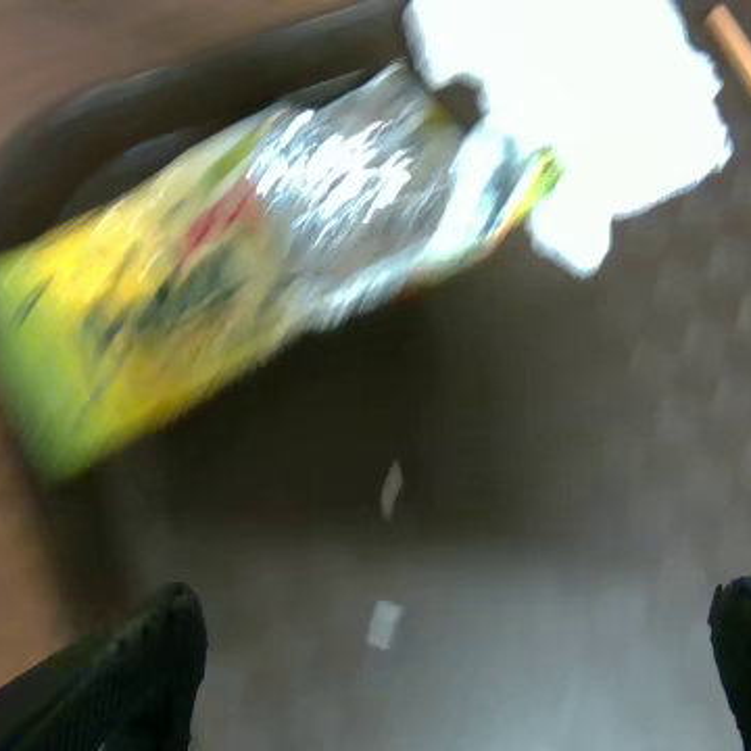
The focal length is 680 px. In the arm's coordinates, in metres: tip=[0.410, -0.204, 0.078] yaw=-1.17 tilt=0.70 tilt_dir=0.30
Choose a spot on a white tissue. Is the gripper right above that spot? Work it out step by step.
White tissue: pixel (593, 80)
Where the gripper would land: (431, 583)
Error right in the picture ≈ 0.043 m
Error up in the picture ≈ 0.137 m
Picture right, in the arm's axes = (cos(yaw), sin(yaw)) = (cos(-1.17), sin(-1.17)) = (0.390, -0.921)
Picture up, in the arm's axes = (-sin(yaw), cos(yaw)) = (0.921, 0.390)
Move = error right × picture right + error up × picture up = 0.043 × (0.390, -0.921) + 0.137 × (0.921, 0.390) = (0.143, 0.014) m
Goal = tip + move = (0.410, -0.204) + (0.143, 0.014) = (0.553, -0.190) m
Length of the move = √(0.143² + 0.014²) = 0.144 m
Lined up (within 0.02 m)? 0.144 ≥ 0.02, so no
